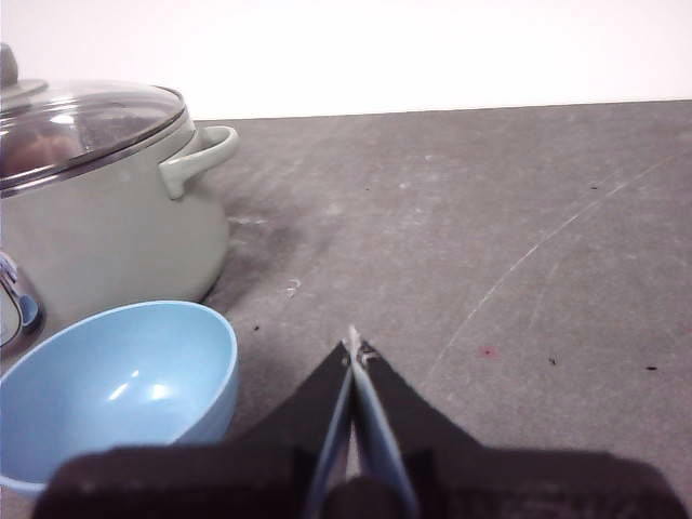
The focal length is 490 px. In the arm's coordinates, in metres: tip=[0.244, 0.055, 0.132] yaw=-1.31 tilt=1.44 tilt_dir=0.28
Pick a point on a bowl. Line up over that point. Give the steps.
Bowl: pixel (120, 383)
Where the gripper would land: below the picture
Gap right in the picture: about -0.144 m
Gap up in the picture: about 0.110 m
Picture right, in the arm's axes = (cos(yaw), sin(yaw)) = (cos(-1.31), sin(-1.31)) = (0.258, -0.966)
Picture up, in the arm's axes = (-sin(yaw), cos(yaw)) = (0.966, 0.258)
Move = gap right * picture right + gap up * picture up = -0.144 * (0.258, -0.966) + 0.110 * (0.966, 0.258) = (0.069, 0.167) m
New position = tip + move = (0.244, 0.055) + (0.069, 0.167) = (0.313, 0.222) m
Distance to move = sqrt(0.069^2 + 0.167^2) = 0.181 m
Lined up before the move (within 0.02 m)? 0.181 >= 0.02, so no
